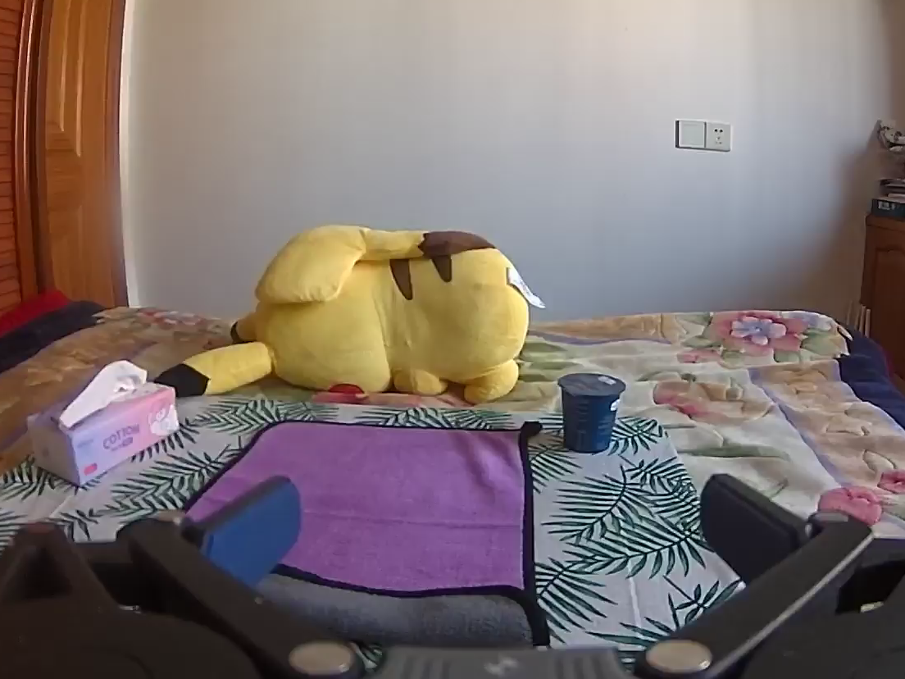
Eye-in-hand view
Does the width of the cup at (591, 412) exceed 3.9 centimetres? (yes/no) Yes
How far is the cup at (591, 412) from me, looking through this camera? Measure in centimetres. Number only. 58.8
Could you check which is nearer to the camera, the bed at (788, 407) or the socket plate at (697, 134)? bed
